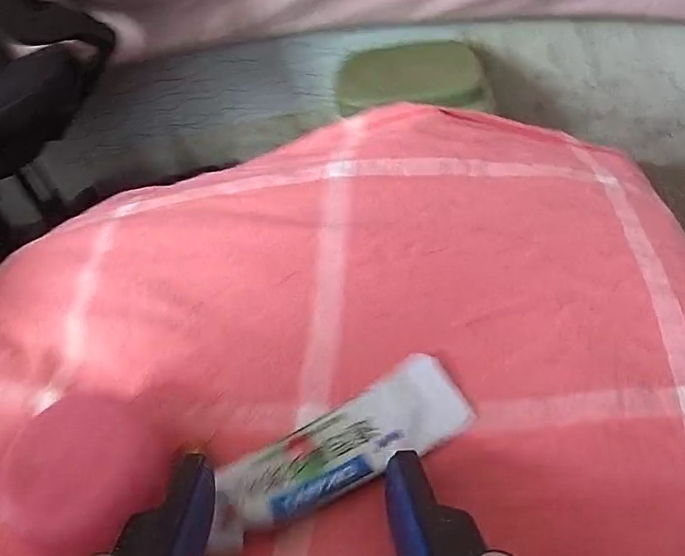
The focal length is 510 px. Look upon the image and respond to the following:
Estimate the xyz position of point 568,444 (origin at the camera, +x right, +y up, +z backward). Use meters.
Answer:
(0.053, -0.037, -0.106)

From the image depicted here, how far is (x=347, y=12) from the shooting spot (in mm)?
789

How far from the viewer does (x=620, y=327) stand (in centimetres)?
12.5

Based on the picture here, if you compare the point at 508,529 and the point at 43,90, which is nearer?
the point at 508,529

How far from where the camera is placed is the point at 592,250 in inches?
5.82

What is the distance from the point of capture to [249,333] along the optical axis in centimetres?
15.5

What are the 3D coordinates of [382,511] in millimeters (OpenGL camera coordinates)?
(10, -52, -107)

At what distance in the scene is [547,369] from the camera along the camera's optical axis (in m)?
0.122

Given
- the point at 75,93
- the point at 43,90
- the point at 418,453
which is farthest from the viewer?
the point at 75,93

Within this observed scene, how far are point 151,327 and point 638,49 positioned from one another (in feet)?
3.141

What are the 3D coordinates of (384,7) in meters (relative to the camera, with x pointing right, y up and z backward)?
(0.078, 0.456, -0.775)

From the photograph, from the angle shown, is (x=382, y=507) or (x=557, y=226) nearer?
(x=382, y=507)

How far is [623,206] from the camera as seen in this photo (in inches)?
6.45

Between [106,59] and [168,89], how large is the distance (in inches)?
10.44

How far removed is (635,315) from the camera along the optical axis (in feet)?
0.418

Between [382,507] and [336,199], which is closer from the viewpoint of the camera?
[382,507]

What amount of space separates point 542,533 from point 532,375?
42 millimetres

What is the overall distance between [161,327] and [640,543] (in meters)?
0.155

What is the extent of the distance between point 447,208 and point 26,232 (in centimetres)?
150.0

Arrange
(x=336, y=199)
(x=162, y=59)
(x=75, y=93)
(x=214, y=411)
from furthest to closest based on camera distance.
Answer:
(x=162, y=59), (x=75, y=93), (x=336, y=199), (x=214, y=411)

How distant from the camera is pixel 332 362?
14.1 cm

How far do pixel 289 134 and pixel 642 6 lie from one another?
74.0 centimetres

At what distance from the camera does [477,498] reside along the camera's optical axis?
0.103 meters
